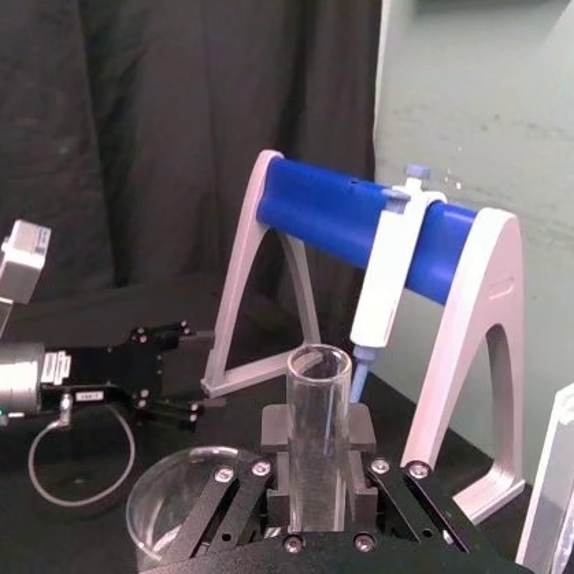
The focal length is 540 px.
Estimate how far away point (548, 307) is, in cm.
78.5
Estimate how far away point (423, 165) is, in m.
0.94
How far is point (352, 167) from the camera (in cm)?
101.5
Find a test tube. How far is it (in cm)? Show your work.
Pixel: (319, 369)
Endpoints: (287, 437), (347, 439)
Size in the image = √((347 − 287)² + (439 − 437)²) = 60 px
True size ≈ 1.5 cm
Depth = focal length × true size / size in the image = 540 × 1.5 / 60 = 13.5 cm
